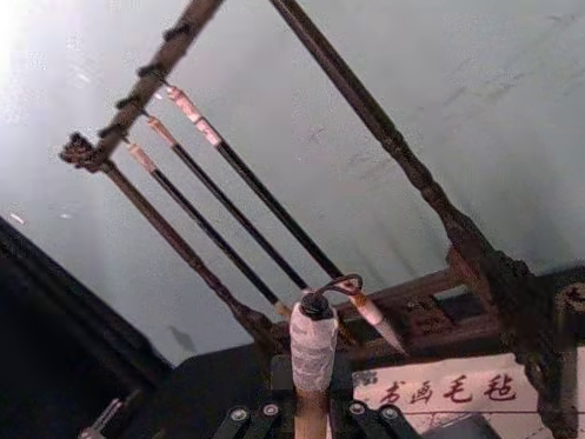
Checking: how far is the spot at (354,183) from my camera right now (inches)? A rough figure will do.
18 in.

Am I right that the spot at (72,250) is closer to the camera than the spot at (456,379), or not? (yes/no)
No.

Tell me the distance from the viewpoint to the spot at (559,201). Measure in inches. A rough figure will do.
14 in.

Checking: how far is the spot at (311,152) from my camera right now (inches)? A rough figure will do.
18 in.

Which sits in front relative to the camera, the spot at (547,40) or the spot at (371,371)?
The spot at (547,40).

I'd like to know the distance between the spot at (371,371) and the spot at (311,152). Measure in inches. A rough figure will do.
9 in.

